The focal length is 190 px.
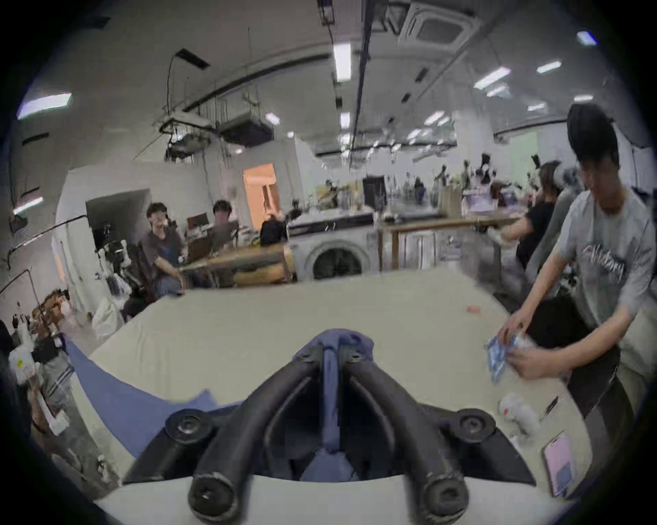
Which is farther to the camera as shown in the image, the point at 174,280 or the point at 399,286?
the point at 174,280

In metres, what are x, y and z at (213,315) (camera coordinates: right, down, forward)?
(-0.579, 0.268, 0.843)

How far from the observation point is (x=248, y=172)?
5703 mm

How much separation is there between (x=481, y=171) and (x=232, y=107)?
7413 millimetres

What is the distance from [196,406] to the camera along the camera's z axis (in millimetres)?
353

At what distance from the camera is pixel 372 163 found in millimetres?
7379

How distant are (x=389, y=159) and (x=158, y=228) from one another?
8.271m

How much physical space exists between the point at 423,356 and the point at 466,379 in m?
0.140

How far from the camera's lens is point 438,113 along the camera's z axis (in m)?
4.955

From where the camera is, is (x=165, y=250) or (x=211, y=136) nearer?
(x=165, y=250)

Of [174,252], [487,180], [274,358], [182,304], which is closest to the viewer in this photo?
[274,358]

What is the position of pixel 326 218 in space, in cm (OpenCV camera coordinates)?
(-1.4, -28.4, 123.8)

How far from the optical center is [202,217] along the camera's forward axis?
482.8 cm

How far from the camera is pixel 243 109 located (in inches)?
205.23

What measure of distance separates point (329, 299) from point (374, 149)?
8.161m

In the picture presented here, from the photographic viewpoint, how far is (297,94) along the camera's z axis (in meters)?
5.542

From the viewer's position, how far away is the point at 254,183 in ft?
19.192

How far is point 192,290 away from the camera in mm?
1218

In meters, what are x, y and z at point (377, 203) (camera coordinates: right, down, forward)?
(2.015, -2.397, 7.531)

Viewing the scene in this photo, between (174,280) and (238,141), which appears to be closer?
(174,280)

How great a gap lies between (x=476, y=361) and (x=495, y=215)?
135.4 centimetres

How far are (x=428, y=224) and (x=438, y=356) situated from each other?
95.4 centimetres

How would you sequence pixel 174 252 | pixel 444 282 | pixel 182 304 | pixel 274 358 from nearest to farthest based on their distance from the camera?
pixel 274 358 → pixel 444 282 → pixel 182 304 → pixel 174 252
